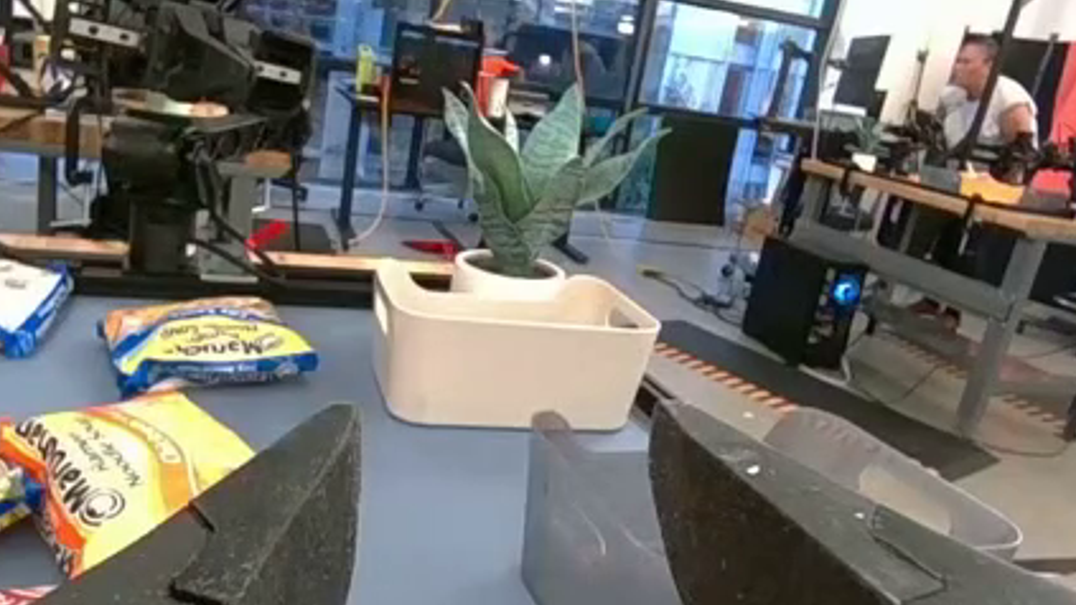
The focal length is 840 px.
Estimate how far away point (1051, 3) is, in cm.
350.3
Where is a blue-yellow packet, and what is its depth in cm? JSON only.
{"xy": [217, 339], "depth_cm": 56.4}
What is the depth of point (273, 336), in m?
0.581
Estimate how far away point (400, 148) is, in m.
4.980
